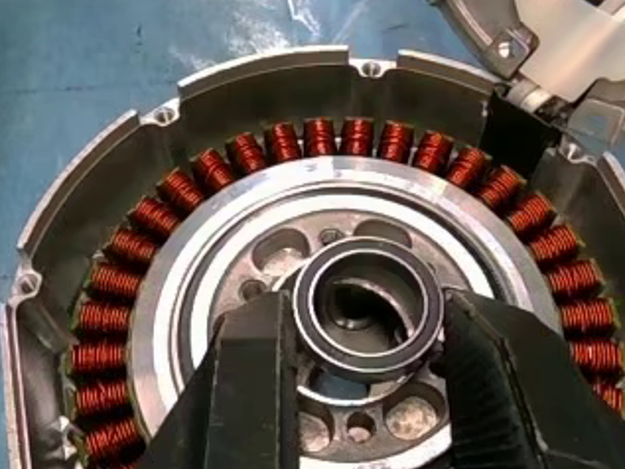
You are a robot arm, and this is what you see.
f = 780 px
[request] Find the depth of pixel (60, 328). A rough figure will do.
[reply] 4 in or so.
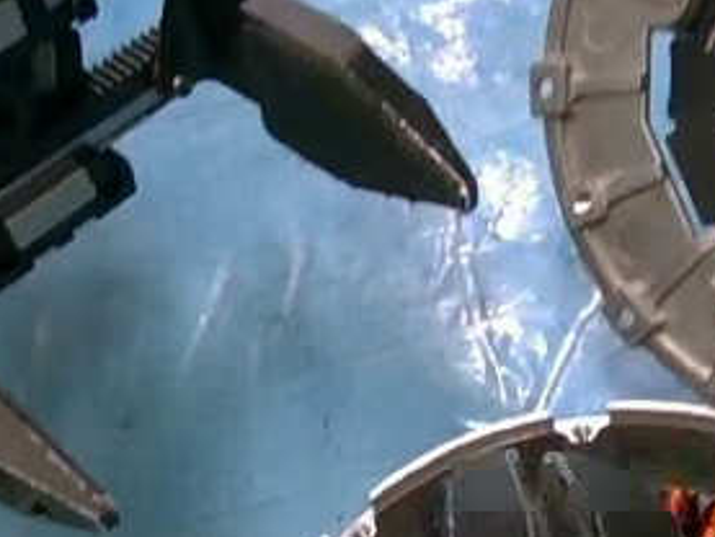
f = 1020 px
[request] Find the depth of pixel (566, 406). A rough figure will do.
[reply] 7 in or so.
